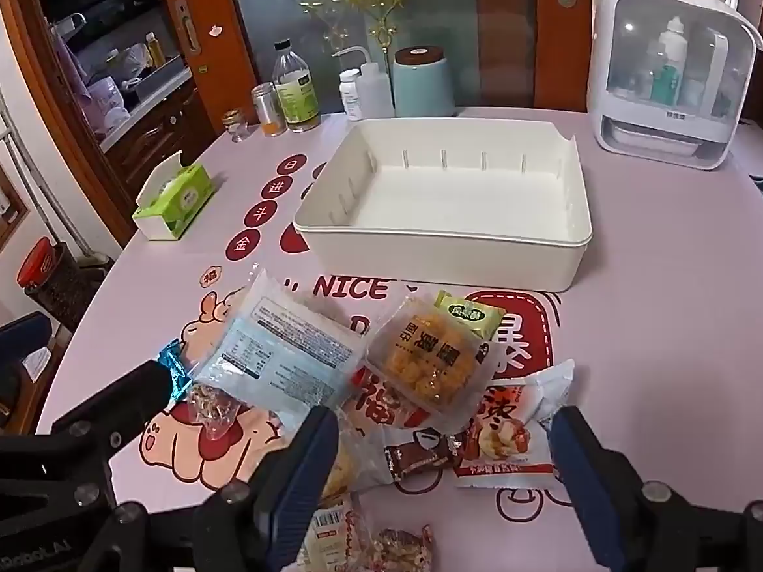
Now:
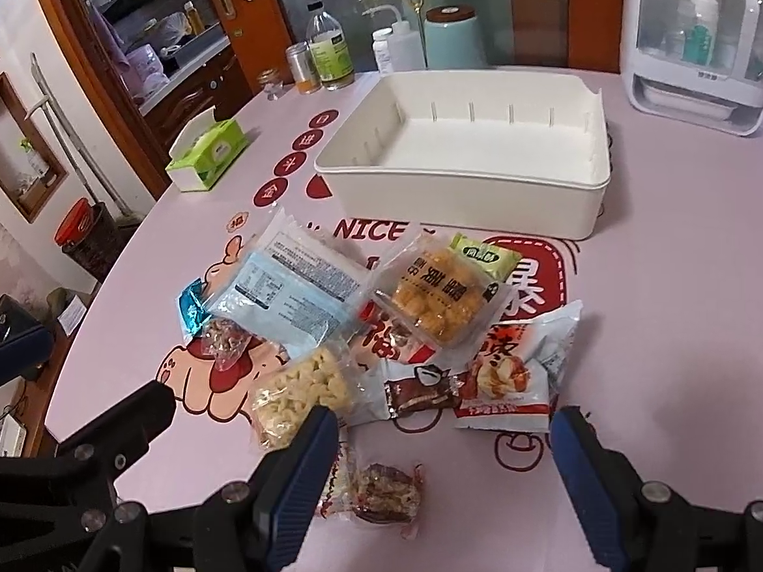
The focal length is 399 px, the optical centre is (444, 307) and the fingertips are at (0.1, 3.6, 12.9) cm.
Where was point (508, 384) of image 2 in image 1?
[510, 446]
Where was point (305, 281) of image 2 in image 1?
[295, 348]
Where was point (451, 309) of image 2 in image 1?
[446, 373]
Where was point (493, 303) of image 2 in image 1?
[485, 364]
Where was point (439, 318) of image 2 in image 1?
[434, 383]
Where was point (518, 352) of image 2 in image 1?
[518, 415]
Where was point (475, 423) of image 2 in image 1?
[479, 482]
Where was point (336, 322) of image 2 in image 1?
[330, 390]
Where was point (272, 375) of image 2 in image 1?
[265, 443]
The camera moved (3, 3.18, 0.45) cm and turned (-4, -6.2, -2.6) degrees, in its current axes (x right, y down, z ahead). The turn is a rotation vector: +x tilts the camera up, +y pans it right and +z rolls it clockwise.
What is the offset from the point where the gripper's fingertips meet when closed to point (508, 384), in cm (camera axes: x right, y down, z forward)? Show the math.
In image 1: (510, 446)
Lens distortion: small
Corrected for the turn = (510, 446) rotated by (4, 6.2, 2.6) degrees = (548, 422)
Parallax in x = 548 - 508 = 40 px
Pixels from centre = 548 - 444 = 104 px
Depth = (focal length * move right - pixels from centre * move ahead) / parallax = (399 * 3 - 104 * 0.45) / 40 = (1197 - 46.8) / 40 = 1150.2 / 40 = 28.8 cm
Right of the camera = (x - centre x) * depth / focal length = (508 - 444) * 28.8 / 399 = 4.6 cm
Down from the camera = (y - centre y) * depth / focal length = (384 - 307) * 28.8 / 399 = 5.6 cm
From the fingertips = (right, down, depth) - fingertips = (4.6, 5.6, 28.8) - (0.1, 3.6, 12.9) = (4.5, 2.0, 15.9) cm
Would closing now pinch that exact spot? no
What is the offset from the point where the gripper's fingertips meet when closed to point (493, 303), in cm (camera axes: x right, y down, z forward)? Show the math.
In image 1: (485, 364)
Lens distortion: small
Corrected for the turn = (485, 364) rotated by (4, 6.2, 2.6) degrees = (527, 339)
Parallax in y = 339 - 303 = 36 px
Pixels from centre = 339 - 307 = 32 px
Depth = (focal length * move down - pixels from centre * move ahead) / parallax = (399 * 3.18 - 32 * 0.45) / 36 = (1268.82 - 14.4) / 36 = 1254.42 / 36 = 34.8 cm
Right of the camera = (x - centre x) * depth / focal length = (493 - 444) * 34.8 / 399 = 4.3 cm
Down from the camera = (y - centre y) * depth / focal length = (303 - 307) * 34.8 / 399 = -0.3 cm
From the fingertips = (right, down, depth) - fingertips = (4.3, -0.3, 34.8) - (0.1, 3.6, 12.9) = (4.2, -3.9, 21.9) cm
Would closing now pinch that exact spot? no
